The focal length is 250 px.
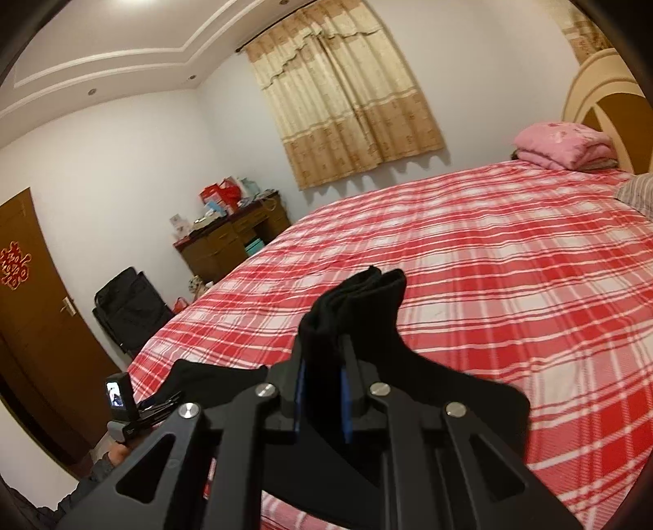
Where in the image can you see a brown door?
(29,310)

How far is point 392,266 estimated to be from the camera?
54.8 cm

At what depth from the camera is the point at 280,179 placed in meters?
2.714

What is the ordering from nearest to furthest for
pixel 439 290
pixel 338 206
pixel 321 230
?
pixel 439 290
pixel 321 230
pixel 338 206

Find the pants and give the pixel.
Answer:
(351, 302)

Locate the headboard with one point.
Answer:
(604, 98)

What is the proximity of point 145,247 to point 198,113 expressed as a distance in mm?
1941

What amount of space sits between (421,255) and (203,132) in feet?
10.537

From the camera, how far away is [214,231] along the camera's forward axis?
203.7 centimetres

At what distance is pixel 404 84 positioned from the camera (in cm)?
158.7

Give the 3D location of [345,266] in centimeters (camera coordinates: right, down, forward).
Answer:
(7.0, -3.4, 65.4)

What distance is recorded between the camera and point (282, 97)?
2.088 m

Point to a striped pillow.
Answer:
(637, 192)

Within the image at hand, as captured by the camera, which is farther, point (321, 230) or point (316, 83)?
point (316, 83)

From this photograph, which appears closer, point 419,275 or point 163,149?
point 419,275

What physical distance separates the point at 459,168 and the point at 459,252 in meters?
1.925

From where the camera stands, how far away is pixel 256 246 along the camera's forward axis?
8.237 ft

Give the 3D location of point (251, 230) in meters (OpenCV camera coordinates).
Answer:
(-0.711, -0.510, 2.545)

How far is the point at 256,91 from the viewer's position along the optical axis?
2.182 meters

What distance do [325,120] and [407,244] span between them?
2.066 metres

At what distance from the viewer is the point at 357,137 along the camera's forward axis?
2020mm
